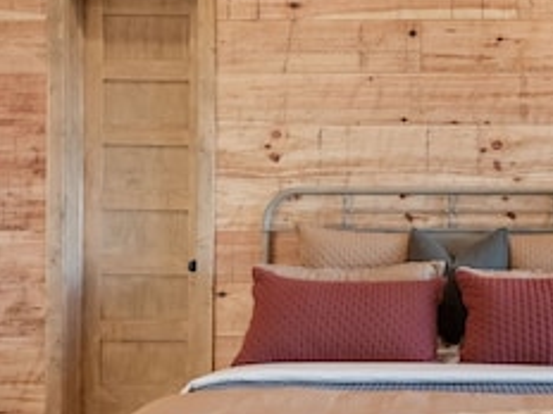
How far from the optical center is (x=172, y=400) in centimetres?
221

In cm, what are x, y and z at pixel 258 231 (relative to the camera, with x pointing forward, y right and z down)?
(367, -6, 12)

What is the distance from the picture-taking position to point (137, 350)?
13.3ft

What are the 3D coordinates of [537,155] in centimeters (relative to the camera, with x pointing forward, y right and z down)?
(332, 126, -25)

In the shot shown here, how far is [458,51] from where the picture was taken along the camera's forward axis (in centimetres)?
342

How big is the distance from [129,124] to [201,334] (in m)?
1.16

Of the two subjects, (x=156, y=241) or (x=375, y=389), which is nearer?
(x=375, y=389)

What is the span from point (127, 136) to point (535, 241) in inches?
86.1

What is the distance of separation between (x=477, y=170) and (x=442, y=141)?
0.22 metres

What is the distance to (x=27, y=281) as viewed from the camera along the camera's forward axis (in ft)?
13.1

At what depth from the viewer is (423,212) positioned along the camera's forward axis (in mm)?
3463

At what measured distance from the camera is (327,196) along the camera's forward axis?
359 centimetres

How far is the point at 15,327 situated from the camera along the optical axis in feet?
13.2

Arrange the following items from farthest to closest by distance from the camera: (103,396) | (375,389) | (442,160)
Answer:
(103,396) > (442,160) > (375,389)

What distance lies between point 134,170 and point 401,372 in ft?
7.30

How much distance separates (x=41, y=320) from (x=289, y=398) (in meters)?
2.20

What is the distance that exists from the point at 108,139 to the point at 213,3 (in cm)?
91

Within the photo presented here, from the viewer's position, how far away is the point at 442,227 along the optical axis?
3.43 metres

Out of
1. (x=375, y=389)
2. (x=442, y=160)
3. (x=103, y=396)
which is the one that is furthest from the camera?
(x=103, y=396)

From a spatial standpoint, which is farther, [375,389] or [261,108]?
[261,108]

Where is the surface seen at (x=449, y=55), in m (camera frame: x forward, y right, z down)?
(3.43, 0.84, -0.74)

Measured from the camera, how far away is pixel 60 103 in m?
3.93

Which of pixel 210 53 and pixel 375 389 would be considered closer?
pixel 375 389
